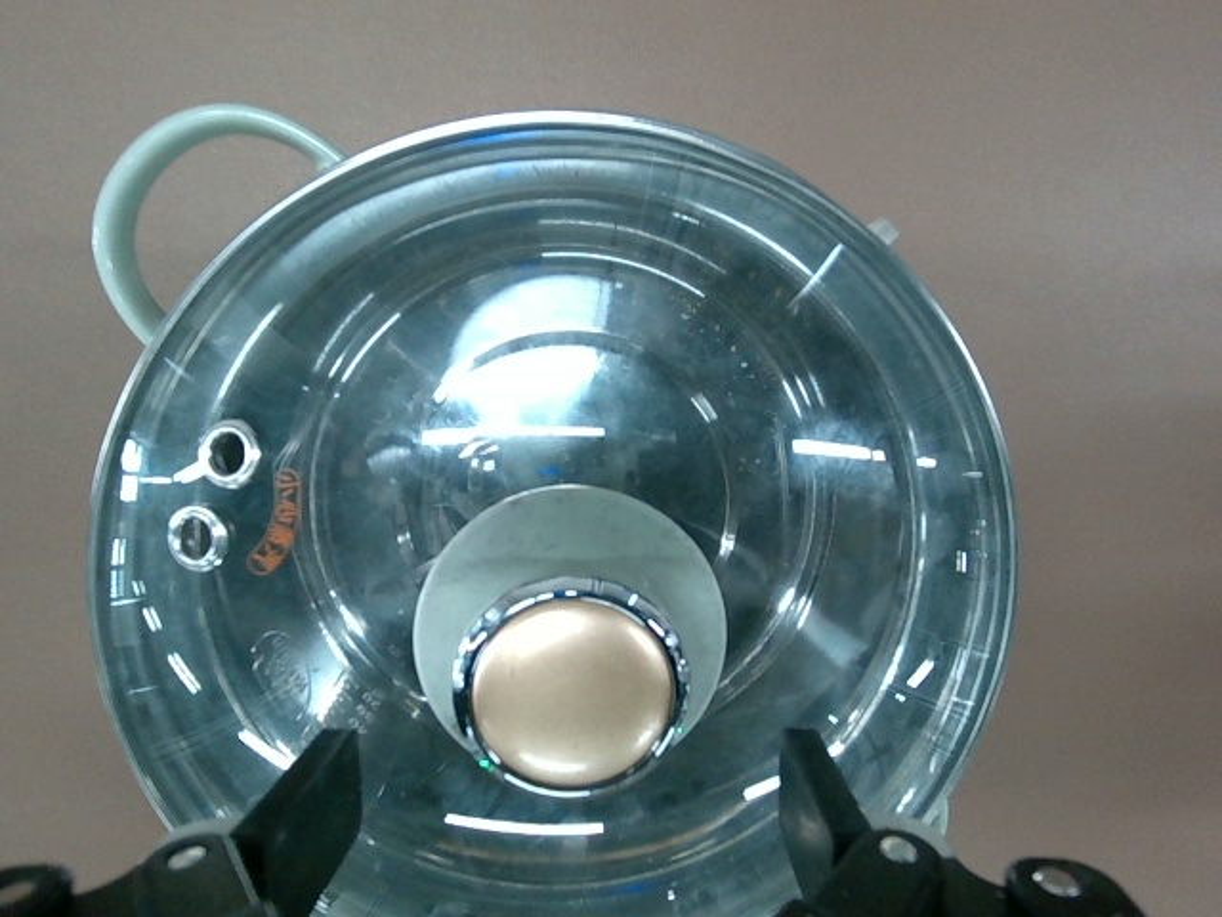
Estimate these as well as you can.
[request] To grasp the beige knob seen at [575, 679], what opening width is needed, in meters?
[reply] 0.038 meters
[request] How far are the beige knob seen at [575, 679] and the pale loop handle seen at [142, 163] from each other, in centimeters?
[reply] 16.6 centimeters
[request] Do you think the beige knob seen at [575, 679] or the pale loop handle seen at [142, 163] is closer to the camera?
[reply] the beige knob
